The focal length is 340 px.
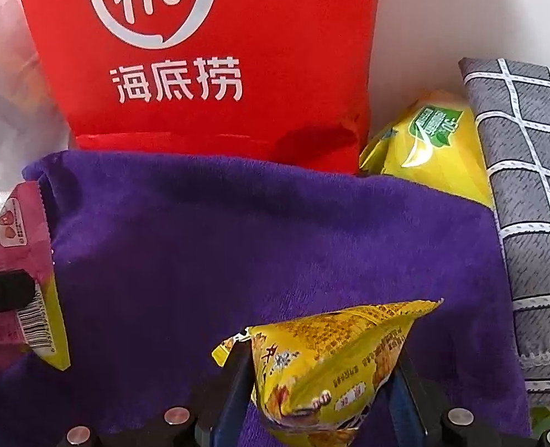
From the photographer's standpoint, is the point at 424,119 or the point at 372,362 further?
the point at 424,119

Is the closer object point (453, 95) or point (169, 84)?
point (169, 84)

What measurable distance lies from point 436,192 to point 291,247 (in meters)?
0.090

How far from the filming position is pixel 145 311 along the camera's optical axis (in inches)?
7.16

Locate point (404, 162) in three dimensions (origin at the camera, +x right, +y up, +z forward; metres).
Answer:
(0.078, 0.038, 0.195)

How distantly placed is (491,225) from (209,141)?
0.176 meters

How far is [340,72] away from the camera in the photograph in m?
0.160

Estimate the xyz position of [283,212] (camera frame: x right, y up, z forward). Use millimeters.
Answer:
(5, 7, 208)

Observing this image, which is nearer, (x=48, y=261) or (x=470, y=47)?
(x=48, y=261)

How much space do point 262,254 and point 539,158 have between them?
180mm

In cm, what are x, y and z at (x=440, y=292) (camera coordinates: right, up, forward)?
(8.8, -3.6, 16.3)

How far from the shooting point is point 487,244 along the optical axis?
0.154 metres

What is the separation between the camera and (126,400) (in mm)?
147

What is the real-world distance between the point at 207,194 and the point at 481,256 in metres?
0.169

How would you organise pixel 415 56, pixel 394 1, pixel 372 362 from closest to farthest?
1. pixel 372 362
2. pixel 394 1
3. pixel 415 56

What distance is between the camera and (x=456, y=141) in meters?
0.189

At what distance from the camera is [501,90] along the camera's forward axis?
0.180 m

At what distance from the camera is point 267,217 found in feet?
0.697

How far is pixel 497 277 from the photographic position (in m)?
0.142

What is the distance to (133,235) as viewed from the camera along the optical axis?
0.723ft

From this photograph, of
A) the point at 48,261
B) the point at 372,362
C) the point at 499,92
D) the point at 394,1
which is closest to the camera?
the point at 372,362

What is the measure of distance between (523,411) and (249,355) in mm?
115

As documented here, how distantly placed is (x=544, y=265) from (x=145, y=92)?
0.249 m
